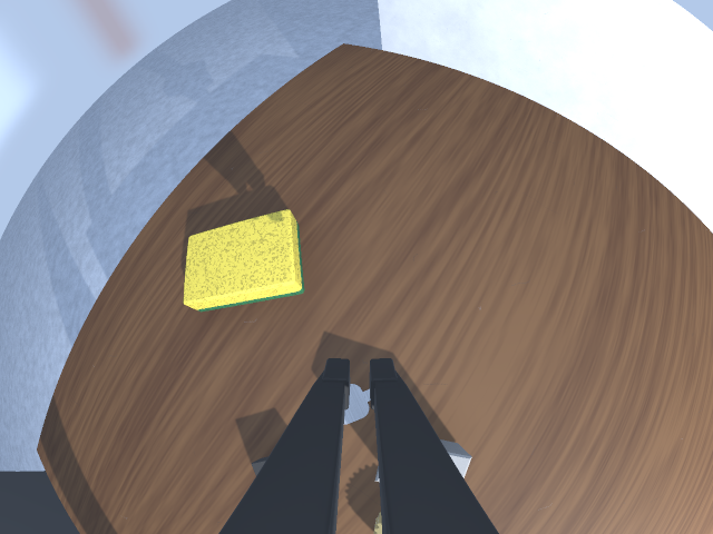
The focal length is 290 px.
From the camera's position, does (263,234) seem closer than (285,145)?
Yes

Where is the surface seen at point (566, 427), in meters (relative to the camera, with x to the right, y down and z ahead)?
(0.156, 0.119, 0.153)

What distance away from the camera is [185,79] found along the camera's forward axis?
5.614 ft

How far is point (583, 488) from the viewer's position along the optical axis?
0.129 m

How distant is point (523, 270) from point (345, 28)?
2.291m

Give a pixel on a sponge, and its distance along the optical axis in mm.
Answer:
(244, 263), 207 mm

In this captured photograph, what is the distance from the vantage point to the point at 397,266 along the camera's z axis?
218 mm

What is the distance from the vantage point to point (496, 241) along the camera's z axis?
0.707ft

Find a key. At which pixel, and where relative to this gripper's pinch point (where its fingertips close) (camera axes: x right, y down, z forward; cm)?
[357,404], offset (-0.1, 5.2, 7.4)

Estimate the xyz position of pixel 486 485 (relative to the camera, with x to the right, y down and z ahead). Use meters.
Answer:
(0.090, 0.152, 0.148)

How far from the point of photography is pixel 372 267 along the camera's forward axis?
0.723 ft

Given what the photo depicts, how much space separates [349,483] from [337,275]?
0.155m

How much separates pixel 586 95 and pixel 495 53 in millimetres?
163

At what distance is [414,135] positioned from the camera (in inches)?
10.55

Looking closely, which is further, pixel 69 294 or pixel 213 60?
pixel 213 60

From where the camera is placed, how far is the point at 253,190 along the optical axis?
0.266 m

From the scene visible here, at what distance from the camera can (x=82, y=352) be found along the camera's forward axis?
224 mm

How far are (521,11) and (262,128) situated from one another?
1.342 ft

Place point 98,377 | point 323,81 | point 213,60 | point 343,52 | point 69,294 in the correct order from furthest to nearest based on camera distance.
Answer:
point 213,60 > point 69,294 > point 343,52 > point 323,81 > point 98,377
